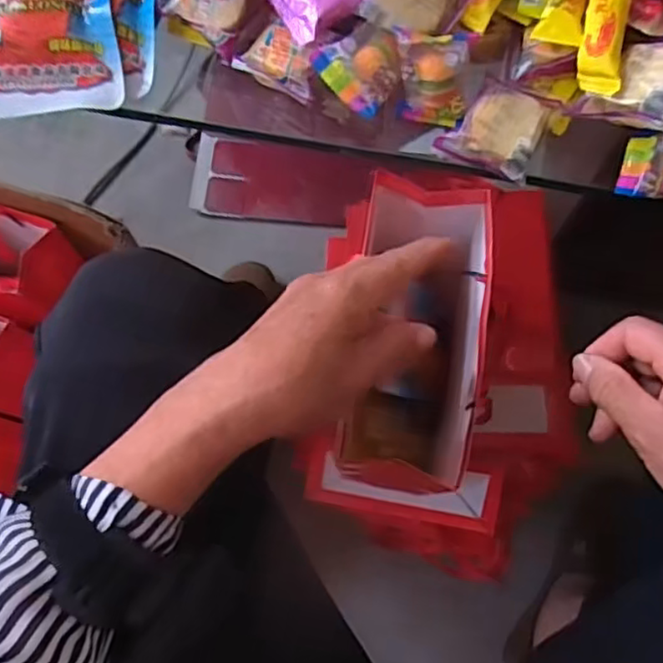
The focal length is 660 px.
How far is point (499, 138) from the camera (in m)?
0.361
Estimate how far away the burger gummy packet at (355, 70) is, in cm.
38.1
